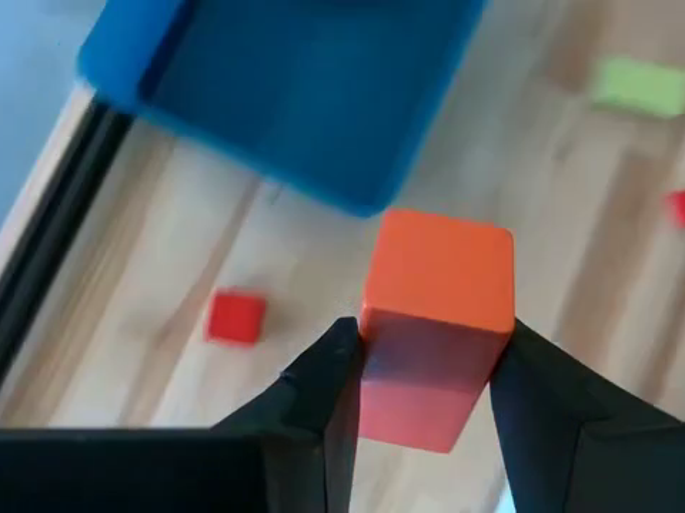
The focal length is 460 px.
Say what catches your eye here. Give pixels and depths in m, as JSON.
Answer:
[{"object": "orange-red block", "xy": [440, 291], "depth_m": 0.090}]

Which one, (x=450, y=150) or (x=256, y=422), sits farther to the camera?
(x=450, y=150)

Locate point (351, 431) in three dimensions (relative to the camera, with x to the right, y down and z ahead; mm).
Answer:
(2, 34, 90)

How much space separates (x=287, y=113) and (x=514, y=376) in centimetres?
27.5

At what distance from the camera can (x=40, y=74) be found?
1186mm

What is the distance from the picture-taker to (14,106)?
1.182 meters

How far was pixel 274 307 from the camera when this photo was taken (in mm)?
310

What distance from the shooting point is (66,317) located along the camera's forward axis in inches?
12.27

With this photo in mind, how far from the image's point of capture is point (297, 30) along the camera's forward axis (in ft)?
1.062

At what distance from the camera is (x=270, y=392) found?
0.230 feet

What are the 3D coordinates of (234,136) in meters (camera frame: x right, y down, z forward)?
(-0.072, -0.081, 0.319)

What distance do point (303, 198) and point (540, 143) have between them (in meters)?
0.171

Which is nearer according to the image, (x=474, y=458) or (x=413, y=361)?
(x=413, y=361)

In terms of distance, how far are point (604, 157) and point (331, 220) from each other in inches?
7.83

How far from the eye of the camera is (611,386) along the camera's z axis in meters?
0.068

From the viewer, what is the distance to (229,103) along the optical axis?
1.052 feet

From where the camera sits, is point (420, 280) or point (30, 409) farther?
point (30, 409)

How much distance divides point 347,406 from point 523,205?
272 millimetres
